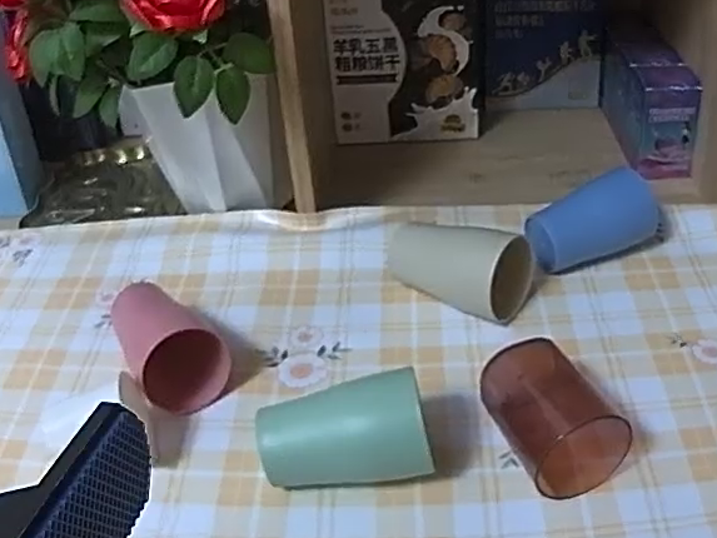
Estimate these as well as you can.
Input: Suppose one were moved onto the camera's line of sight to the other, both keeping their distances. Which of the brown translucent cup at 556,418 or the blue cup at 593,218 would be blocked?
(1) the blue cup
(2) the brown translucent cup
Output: 1
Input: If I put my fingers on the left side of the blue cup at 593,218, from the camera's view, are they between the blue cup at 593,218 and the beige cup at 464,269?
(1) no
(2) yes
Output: 2
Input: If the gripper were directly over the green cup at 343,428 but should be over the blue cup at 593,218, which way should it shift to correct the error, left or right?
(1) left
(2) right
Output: 2
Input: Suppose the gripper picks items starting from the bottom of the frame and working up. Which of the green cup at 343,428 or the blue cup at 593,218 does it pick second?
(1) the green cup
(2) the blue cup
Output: 2
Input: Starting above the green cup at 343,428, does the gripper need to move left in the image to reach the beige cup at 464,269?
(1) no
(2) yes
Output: 1
